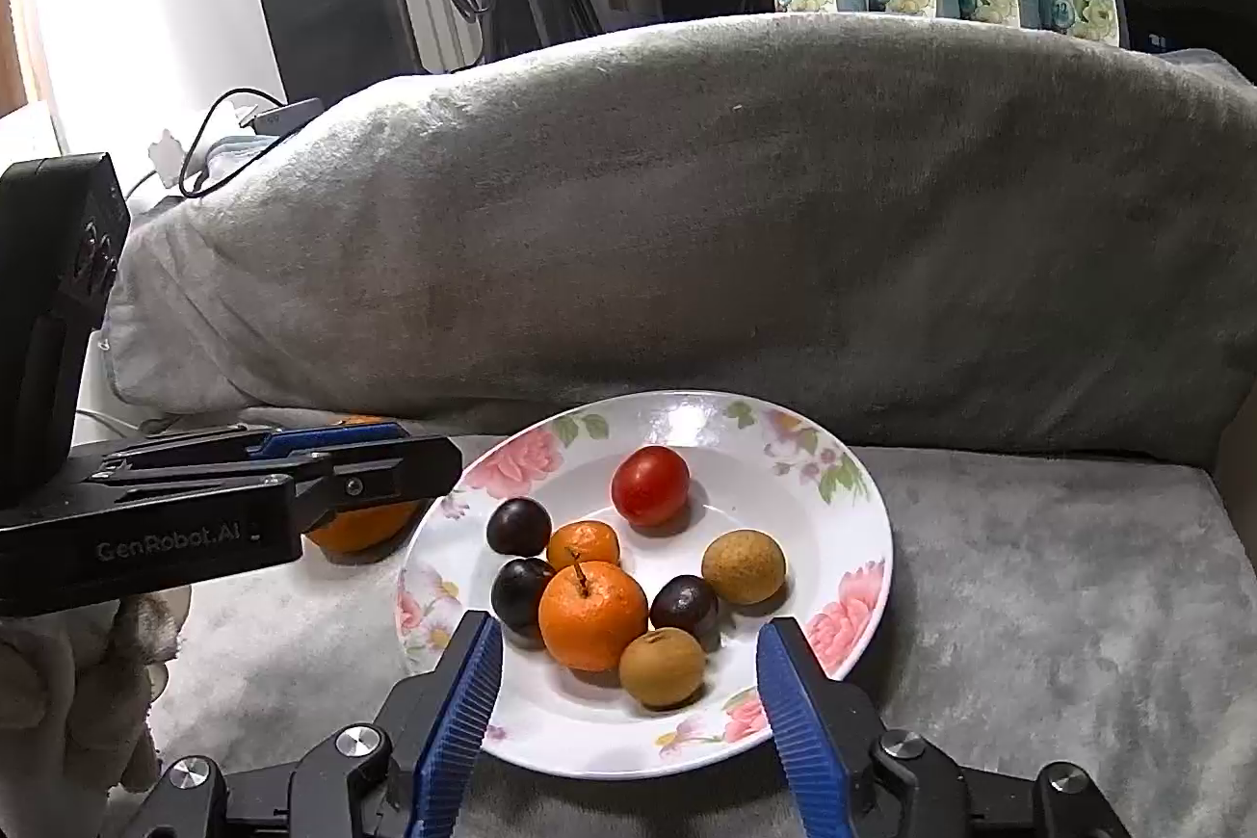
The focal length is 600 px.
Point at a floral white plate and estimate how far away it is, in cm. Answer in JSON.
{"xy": [698, 419], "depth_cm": 26.2}
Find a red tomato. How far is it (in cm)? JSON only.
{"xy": [650, 486], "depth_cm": 23.3}
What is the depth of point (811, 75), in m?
0.172
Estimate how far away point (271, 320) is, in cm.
32.5
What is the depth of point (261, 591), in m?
0.265
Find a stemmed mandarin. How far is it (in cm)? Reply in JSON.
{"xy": [594, 616], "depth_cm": 18.2}
